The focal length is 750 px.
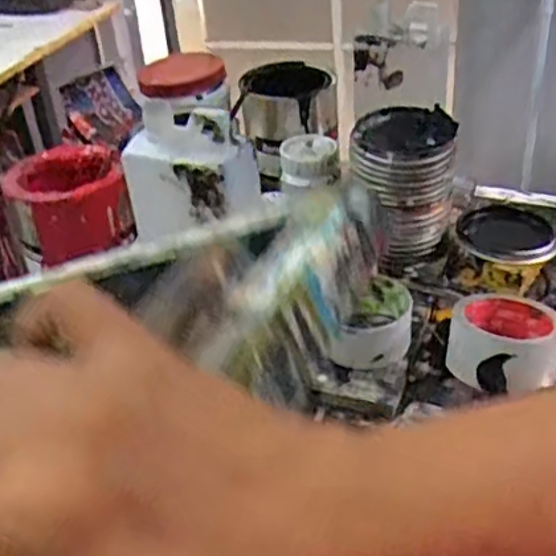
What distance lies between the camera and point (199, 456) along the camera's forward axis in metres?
0.21

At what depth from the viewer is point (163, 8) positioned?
2.27 m

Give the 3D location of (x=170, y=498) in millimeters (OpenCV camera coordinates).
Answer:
(-29, 58, 203)

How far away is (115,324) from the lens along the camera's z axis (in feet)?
0.79

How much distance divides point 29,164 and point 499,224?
0.48 m

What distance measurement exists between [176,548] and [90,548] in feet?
0.07

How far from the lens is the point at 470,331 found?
2.060 feet

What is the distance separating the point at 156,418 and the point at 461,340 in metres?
0.46

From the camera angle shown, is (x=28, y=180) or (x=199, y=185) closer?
(x=199, y=185)

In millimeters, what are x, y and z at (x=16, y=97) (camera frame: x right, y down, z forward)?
(-668, -463, 1953)

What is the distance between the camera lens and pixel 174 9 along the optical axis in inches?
91.14

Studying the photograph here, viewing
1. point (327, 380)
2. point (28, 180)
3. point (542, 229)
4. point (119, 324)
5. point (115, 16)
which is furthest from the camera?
point (115, 16)

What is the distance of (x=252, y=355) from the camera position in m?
0.29

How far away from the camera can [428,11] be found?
29.60 inches

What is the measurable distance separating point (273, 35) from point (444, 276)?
1766 millimetres

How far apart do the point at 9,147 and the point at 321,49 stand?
902mm

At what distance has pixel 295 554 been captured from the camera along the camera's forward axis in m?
0.22

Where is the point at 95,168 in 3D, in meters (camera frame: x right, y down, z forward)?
(-0.175, -0.105, 0.732)

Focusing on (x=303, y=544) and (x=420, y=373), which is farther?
(x=420, y=373)

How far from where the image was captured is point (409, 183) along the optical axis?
72.6cm

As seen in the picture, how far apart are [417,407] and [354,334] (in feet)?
0.27

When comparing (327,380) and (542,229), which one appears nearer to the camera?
(327,380)

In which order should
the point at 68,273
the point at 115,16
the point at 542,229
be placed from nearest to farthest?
1. the point at 68,273
2. the point at 542,229
3. the point at 115,16
